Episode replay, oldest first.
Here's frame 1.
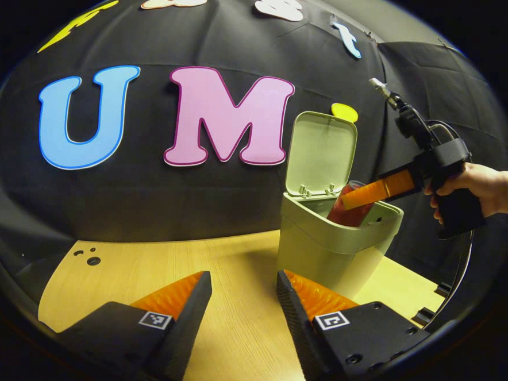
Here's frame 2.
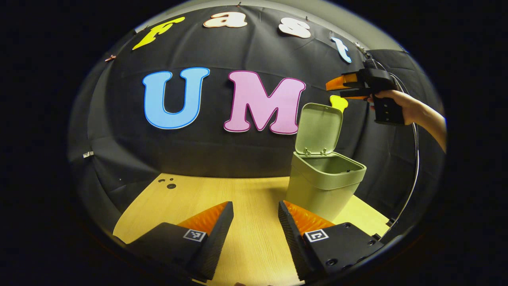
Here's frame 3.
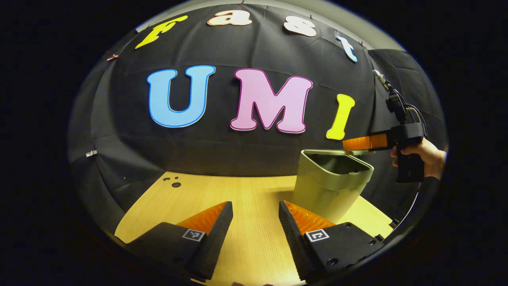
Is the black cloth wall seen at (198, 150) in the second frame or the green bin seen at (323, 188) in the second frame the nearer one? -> green bin
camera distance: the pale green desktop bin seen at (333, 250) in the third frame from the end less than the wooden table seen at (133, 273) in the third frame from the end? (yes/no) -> yes
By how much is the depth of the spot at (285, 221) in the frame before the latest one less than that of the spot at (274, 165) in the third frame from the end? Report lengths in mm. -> 445
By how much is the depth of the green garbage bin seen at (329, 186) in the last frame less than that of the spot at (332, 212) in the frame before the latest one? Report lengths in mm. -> 49
